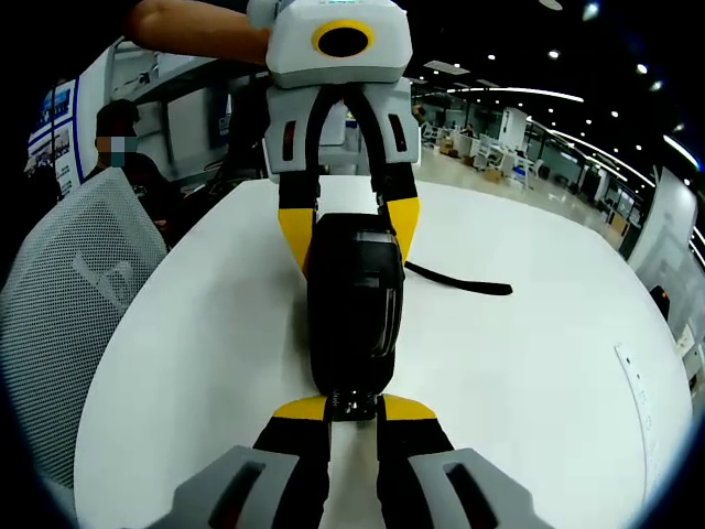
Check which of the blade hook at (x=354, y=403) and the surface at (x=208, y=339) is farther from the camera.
The surface at (x=208, y=339)
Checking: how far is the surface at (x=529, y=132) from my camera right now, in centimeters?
323.1 centimeters
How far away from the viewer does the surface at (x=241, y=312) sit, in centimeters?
17.8 centimeters
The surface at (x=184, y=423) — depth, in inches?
3.9 inches
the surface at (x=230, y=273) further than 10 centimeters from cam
Yes
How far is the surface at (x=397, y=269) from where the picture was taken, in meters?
0.099 meters
